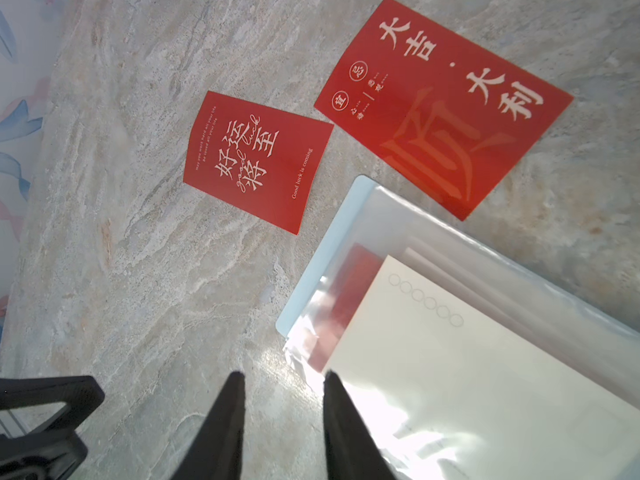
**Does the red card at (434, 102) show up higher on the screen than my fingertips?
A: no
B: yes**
B

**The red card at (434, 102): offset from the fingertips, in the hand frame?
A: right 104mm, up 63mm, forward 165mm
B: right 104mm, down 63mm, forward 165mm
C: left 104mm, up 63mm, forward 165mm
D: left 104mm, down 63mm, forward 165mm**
A

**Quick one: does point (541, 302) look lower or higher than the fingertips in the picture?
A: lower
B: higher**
B

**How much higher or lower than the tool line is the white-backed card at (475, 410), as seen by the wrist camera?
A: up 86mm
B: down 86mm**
B

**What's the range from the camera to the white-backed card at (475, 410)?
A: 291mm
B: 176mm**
B

